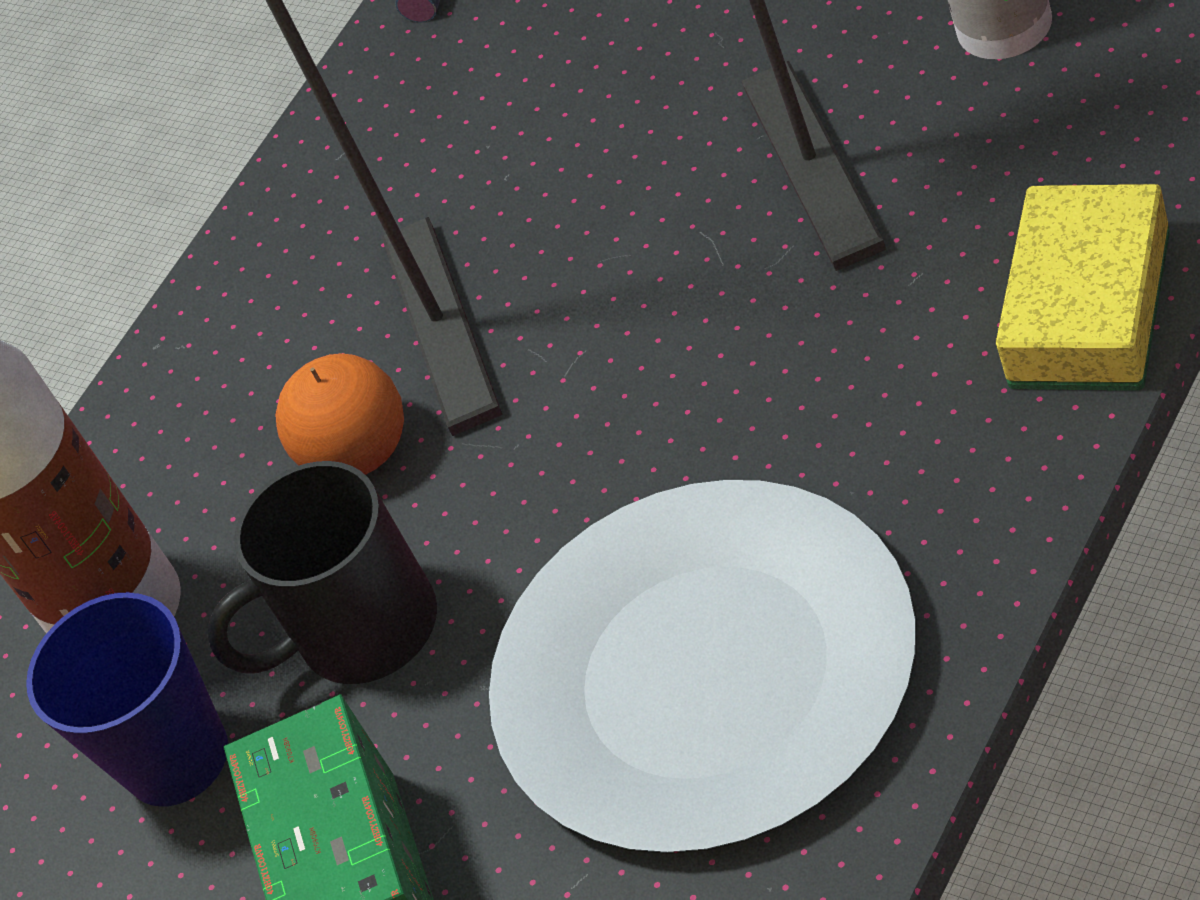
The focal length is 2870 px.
> What distance is the mug at (336, 606) from the camera at?
1.44 m
> how far away is the sponge at (1084, 287) from the camera in this shot
1.46 m
> For the log: distance between the mug at (336, 606) and the cup at (113, 680)?
0.13 m
> Is the spot at pixel (1034, 768) located more distant from the camera compared to the spot at pixel (1155, 195)? Reply YES or NO.
YES
> Estimate how far from the lens the cup at (113, 680) is.
1.48 m
